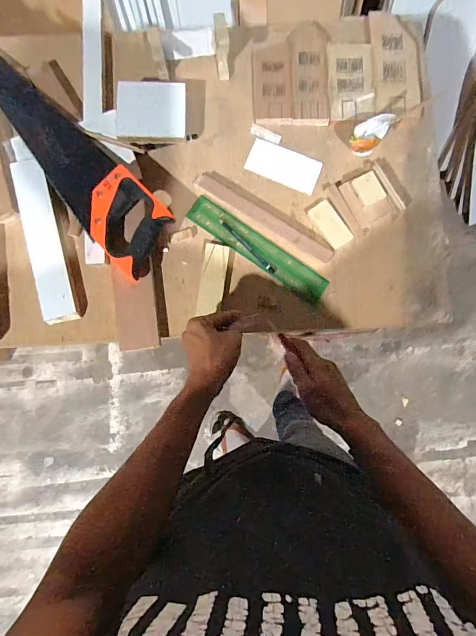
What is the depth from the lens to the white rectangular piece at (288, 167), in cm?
62.3
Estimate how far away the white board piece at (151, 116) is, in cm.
59.6
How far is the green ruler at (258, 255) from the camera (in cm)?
61.0
